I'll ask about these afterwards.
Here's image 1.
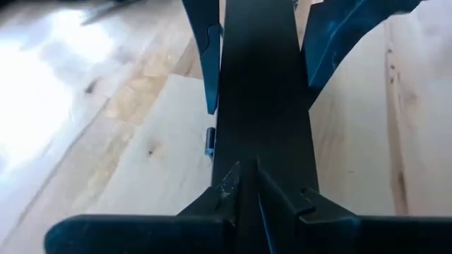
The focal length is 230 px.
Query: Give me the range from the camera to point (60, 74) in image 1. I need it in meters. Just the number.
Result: 0.182
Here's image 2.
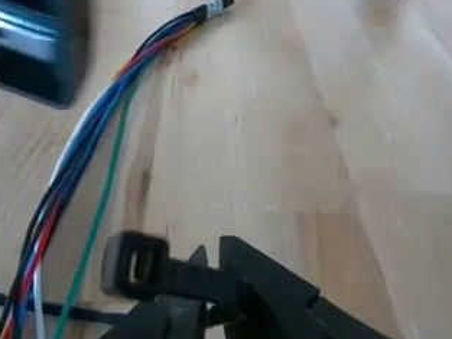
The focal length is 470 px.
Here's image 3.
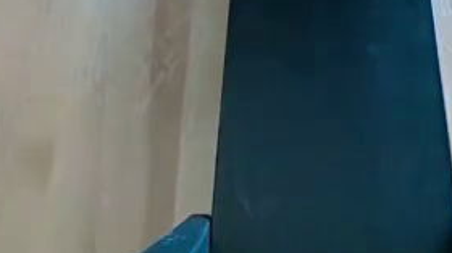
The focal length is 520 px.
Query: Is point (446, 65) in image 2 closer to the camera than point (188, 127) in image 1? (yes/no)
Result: No.
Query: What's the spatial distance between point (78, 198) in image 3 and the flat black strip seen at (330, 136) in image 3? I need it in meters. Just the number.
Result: 0.102
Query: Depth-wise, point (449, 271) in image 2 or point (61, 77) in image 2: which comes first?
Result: point (61, 77) in image 2
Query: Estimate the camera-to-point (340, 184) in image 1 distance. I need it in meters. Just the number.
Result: 0.137
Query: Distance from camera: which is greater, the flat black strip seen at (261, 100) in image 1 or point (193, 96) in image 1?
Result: point (193, 96) in image 1
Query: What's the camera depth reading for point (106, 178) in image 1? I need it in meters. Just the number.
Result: 0.142
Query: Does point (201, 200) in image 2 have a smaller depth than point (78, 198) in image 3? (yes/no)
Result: No.
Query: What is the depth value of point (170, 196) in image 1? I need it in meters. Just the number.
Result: 0.136
